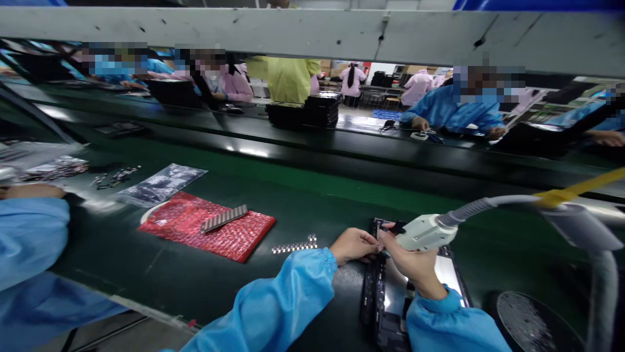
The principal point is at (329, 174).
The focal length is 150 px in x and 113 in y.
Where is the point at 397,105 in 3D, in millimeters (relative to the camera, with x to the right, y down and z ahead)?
(1489, -2027, 3342)

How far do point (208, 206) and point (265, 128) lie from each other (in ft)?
2.355

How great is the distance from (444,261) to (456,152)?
974 millimetres

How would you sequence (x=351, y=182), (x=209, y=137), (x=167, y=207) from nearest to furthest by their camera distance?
(x=167, y=207) → (x=351, y=182) → (x=209, y=137)

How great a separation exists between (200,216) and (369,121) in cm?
114.3

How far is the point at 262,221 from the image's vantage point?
1.224 feet

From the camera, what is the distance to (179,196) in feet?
1.258

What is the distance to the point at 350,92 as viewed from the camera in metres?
3.250

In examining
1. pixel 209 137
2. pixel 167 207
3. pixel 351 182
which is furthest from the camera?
pixel 209 137

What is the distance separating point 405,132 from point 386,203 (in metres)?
0.792

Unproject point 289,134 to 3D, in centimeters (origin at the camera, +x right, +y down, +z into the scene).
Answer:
(-24.3, -31.7, 90.2)

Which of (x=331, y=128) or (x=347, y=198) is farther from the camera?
(x=331, y=128)

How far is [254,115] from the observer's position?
1061mm

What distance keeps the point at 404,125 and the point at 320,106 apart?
0.640 m

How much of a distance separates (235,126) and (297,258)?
1.070 m

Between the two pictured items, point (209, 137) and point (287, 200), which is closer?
point (287, 200)

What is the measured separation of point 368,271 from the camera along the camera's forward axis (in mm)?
311

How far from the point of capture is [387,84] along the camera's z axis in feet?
10.275

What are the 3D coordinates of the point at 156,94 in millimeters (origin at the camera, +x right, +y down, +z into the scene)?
(-1221, -746, 1062)

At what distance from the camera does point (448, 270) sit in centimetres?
29.7

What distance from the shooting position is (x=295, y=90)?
1.324 meters

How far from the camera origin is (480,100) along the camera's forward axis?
97.9 centimetres

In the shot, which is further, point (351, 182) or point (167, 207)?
point (351, 182)
